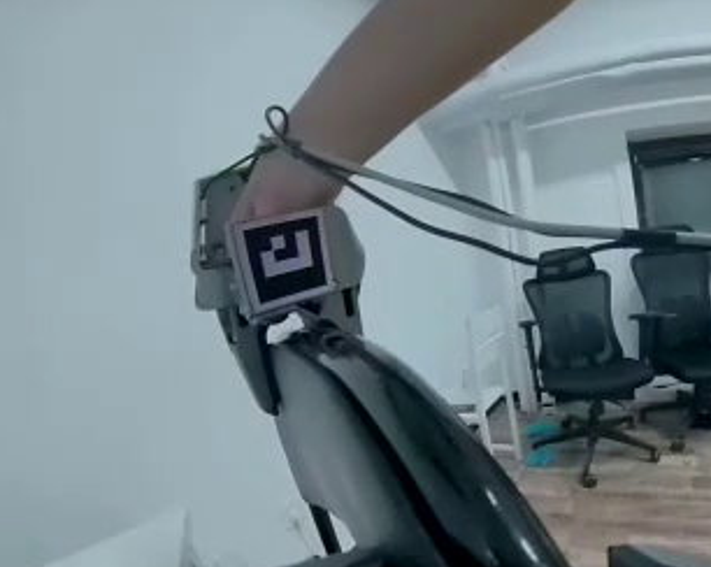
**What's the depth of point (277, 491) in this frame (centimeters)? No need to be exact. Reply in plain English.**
In camera coordinates, point (277, 491) has a depth of 108cm.

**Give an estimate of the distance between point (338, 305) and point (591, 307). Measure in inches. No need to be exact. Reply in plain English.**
Taking depth into account, point (338, 305) and point (591, 307) are 76in apart.

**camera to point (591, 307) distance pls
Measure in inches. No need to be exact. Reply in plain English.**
From the lens, point (591, 307) is about 66in away.

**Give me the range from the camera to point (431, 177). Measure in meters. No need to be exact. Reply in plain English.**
Measured from the camera, point (431, 177) is 2.24m away.

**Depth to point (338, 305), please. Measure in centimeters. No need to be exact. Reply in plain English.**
The depth of point (338, 305) is 27cm.

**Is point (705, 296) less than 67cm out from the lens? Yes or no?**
No.

